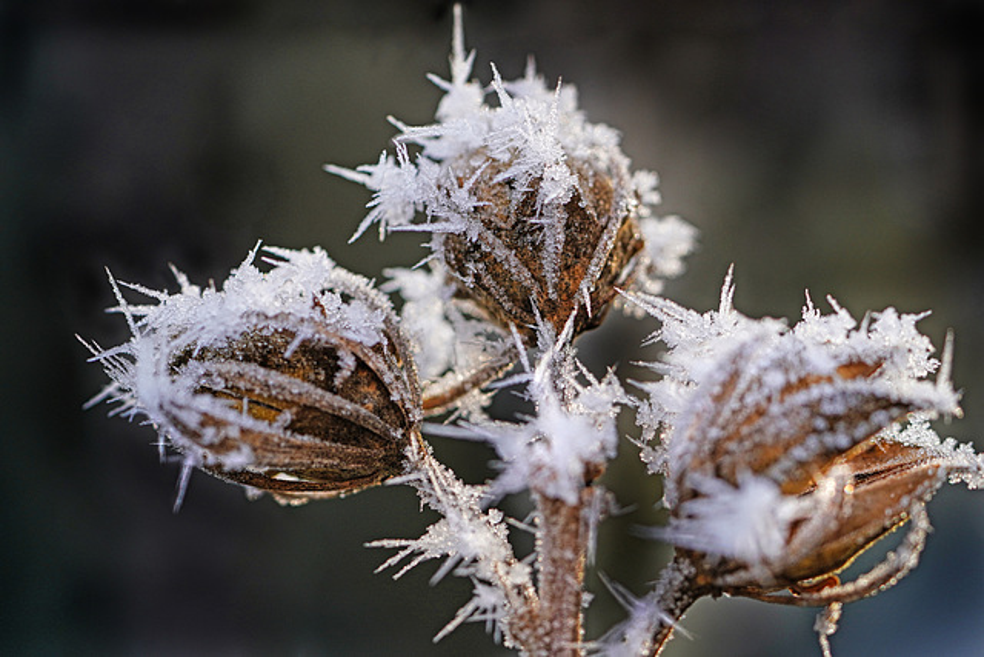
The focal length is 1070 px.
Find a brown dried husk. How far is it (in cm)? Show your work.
Location: (305, 410)
Edges: (172, 410), (418, 419)
Apparent size = √((418 − 172)² + (419 − 410)²) = 246 px
Actual size ≈ 1.8 cm
Depth = focal length × actual size / apparent size = 1070 × 1.8 / 246 = 7.8 cm
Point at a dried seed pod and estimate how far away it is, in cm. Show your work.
Location: (525, 200)
Edges: (395, 123), (675, 274)
Apparent size = √((675 − 395)² + (274 − 123)²) = 318 px
Actual size ≈ 2.6 cm
Depth = focal length × actual size / apparent size = 1070 × 2.6 / 318 = 8.7 cm
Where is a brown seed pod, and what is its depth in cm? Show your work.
Location: (275, 379)
Edges: (97, 351), (420, 406)
Apparent size = √((420 − 97)² + (406 − 351)²) = 328 px
Actual size ≈ 2.4 cm
Depth = focal length × actual size / apparent size = 1070 × 2.4 / 328 = 7.8 cm
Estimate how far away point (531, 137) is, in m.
0.082
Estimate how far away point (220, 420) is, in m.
0.075
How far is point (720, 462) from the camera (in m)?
0.068
